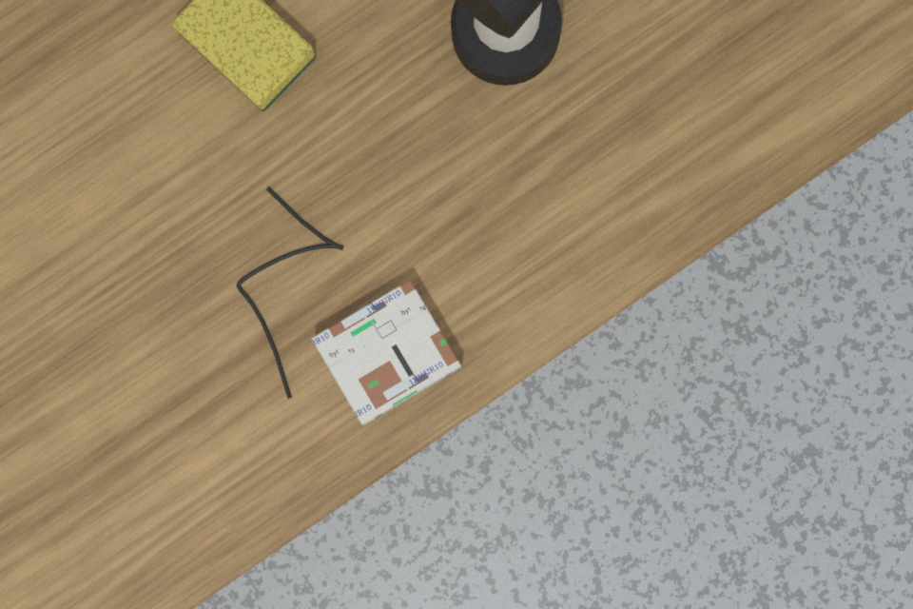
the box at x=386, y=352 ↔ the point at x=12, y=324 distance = 28.4 centimeters.
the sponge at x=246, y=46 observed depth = 103.2 centimeters.
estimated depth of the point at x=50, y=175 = 105.1 centimeters.
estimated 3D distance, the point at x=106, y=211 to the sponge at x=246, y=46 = 16.3 centimeters.
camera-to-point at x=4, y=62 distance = 106.0 centimeters.
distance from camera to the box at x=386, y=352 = 100.7 centimeters.
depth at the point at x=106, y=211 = 104.8 centimeters.
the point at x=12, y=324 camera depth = 104.2 centimeters.
